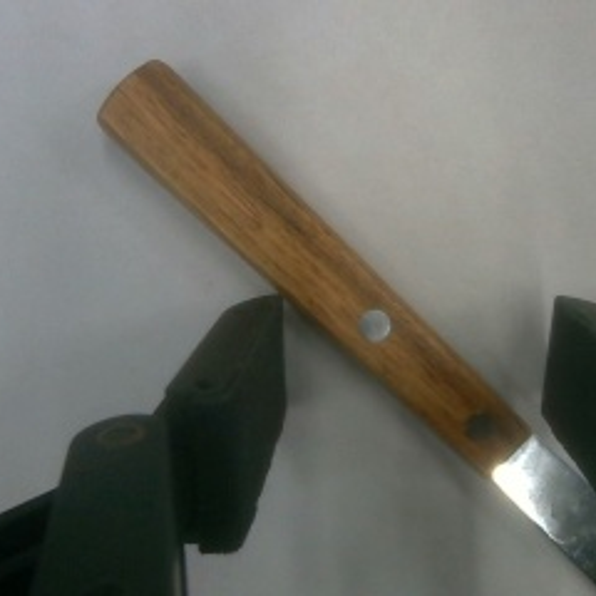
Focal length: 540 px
Lengthwise, the wooden handle comes in at around 9.7 centimetres.
The breadth of the wooden handle is about 1.4 centimetres.
